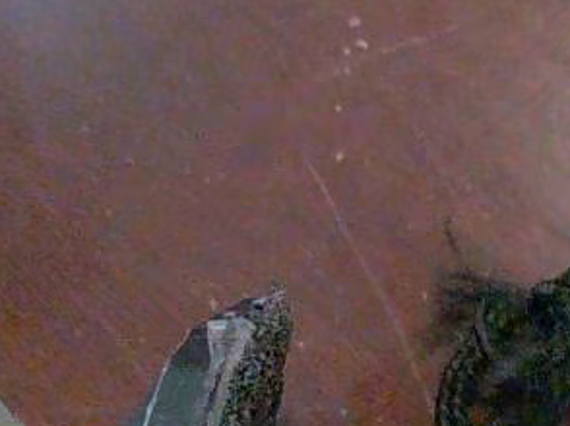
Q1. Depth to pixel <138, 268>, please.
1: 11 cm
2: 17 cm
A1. 2: 17 cm

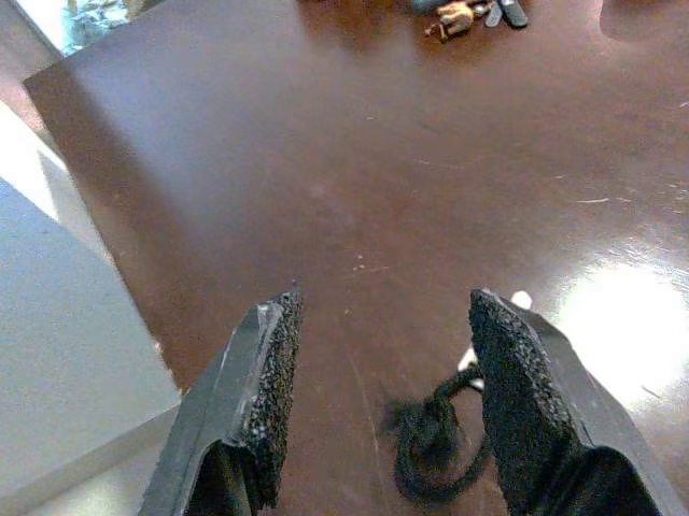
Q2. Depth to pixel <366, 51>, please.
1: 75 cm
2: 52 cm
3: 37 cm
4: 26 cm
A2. 3: 37 cm

